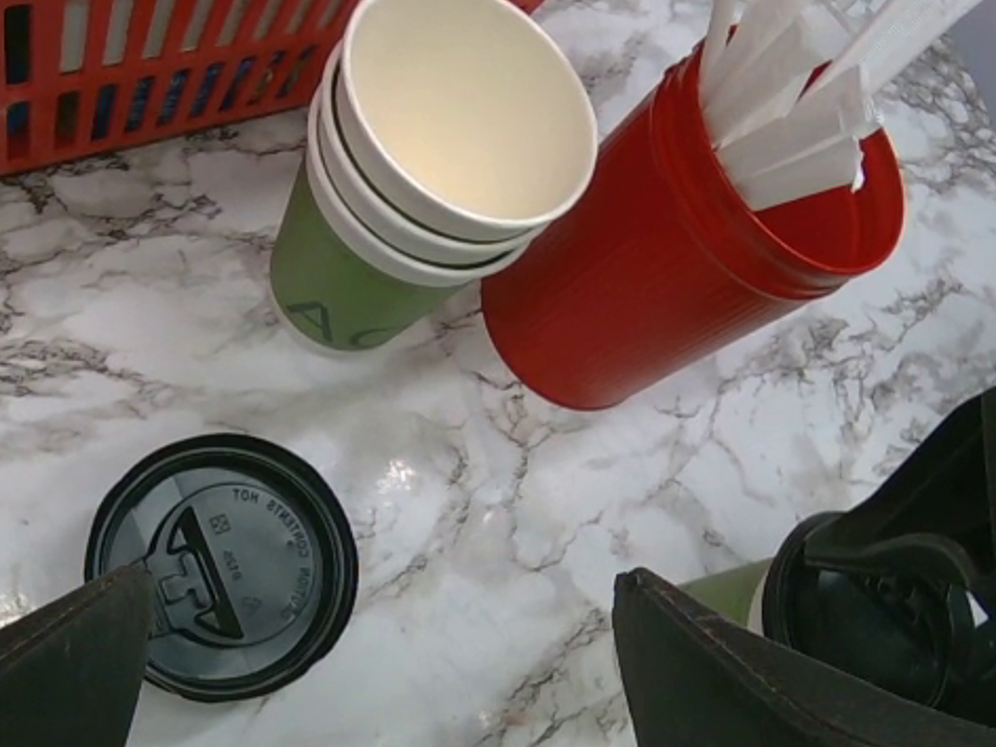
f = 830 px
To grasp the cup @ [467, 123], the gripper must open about 0.086 meters.
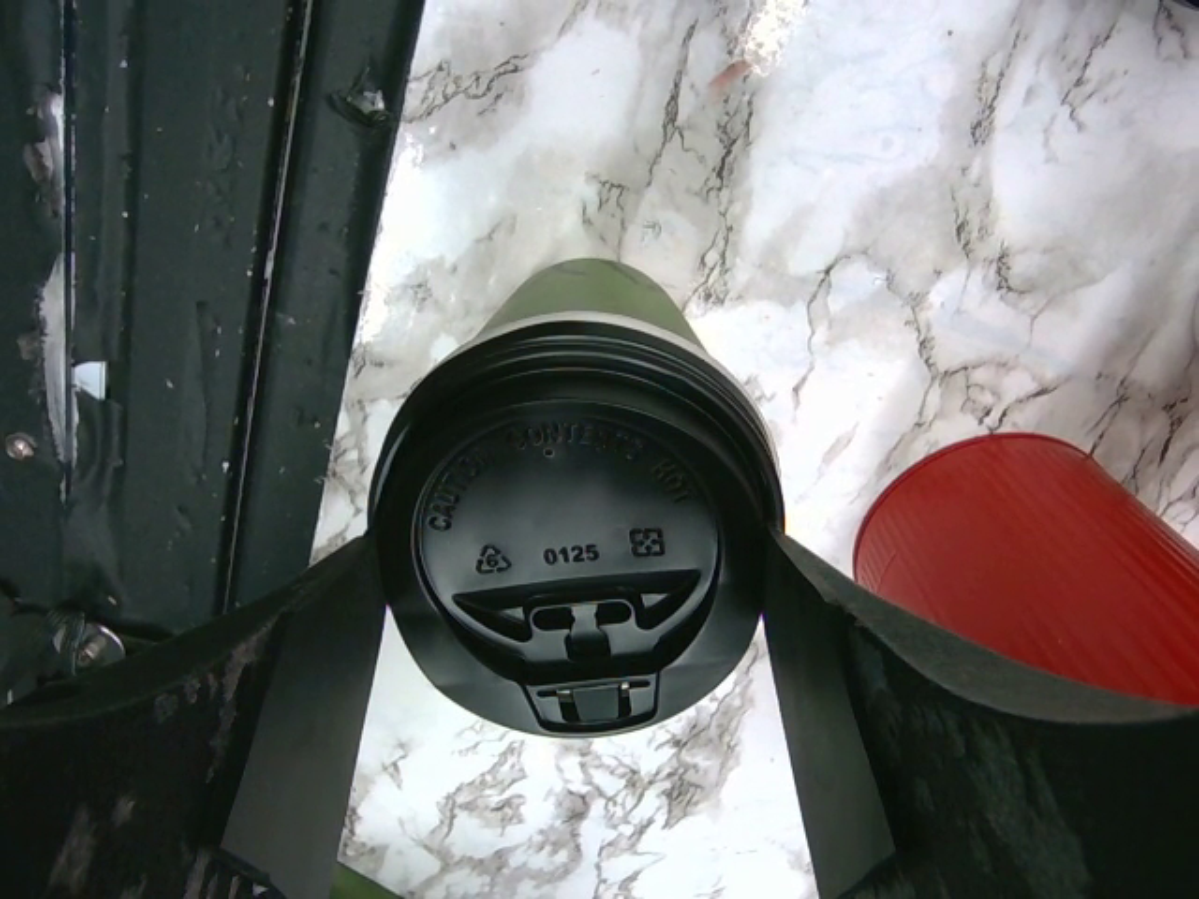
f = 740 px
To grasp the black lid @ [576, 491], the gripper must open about 0.076 meters.
